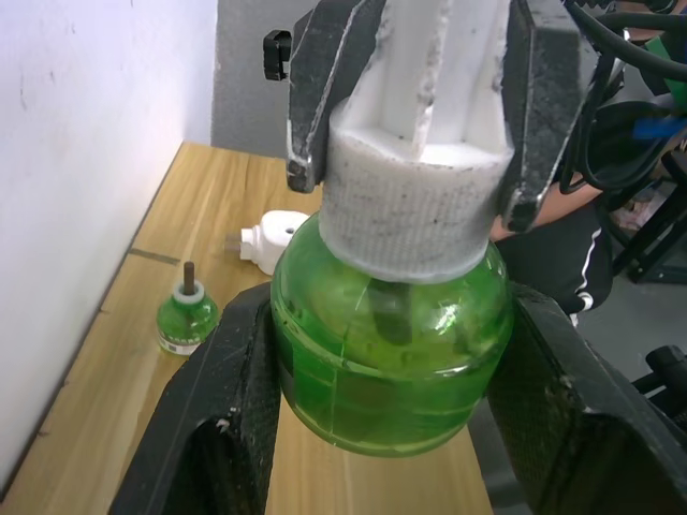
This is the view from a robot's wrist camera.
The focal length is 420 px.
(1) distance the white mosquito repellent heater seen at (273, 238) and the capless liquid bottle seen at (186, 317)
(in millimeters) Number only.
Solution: 106
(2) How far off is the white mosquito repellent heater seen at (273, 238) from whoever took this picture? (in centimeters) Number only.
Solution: 36.6
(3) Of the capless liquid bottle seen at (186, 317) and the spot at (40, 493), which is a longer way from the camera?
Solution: capless liquid bottle seen at (186, 317)
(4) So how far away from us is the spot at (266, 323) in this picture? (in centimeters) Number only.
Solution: 7.3
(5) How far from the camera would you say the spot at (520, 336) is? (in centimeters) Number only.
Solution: 7.0
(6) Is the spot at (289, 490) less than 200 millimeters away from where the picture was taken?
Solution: no
